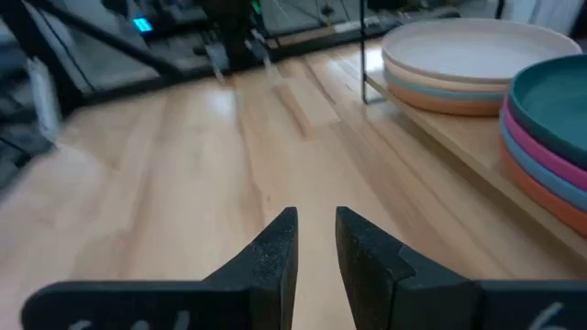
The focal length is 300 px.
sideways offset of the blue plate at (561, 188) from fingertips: 13.4 centimeters to the right
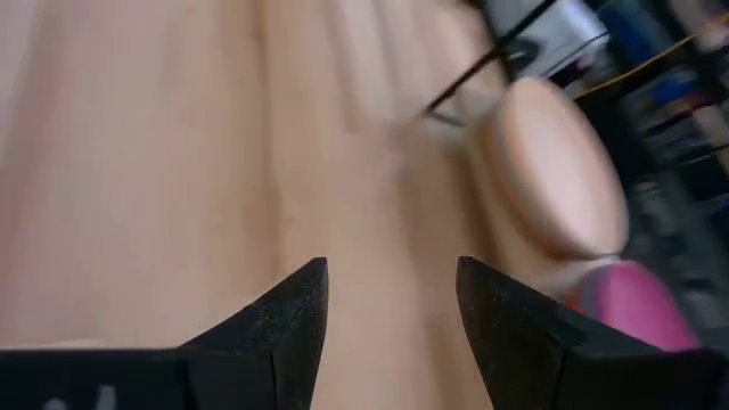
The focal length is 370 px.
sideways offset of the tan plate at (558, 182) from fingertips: 15.6 centimeters to the right
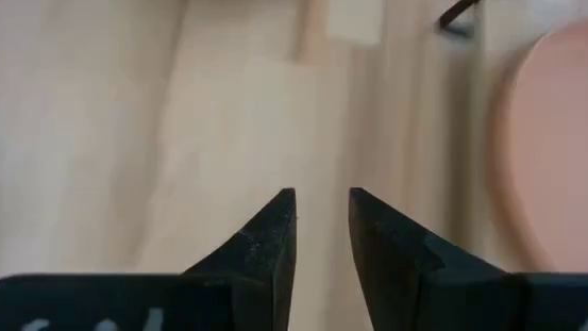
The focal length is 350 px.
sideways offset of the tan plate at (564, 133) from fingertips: 14.8 centimeters to the right
